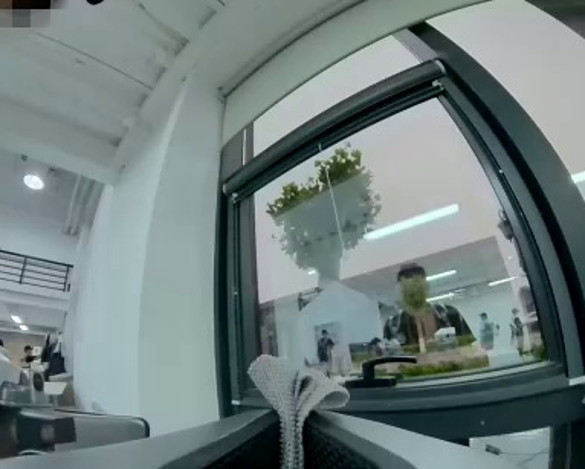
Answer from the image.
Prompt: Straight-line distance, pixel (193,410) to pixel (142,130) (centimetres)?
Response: Straight line: 168.1 centimetres.

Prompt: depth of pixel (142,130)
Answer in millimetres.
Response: 1418 millimetres or so.

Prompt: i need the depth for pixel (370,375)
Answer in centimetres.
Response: That's 42.5 centimetres.

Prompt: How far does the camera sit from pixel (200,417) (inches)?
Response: It's about 19.4 inches away.

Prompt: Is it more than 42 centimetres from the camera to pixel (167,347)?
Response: yes

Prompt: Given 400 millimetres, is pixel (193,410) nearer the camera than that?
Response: no

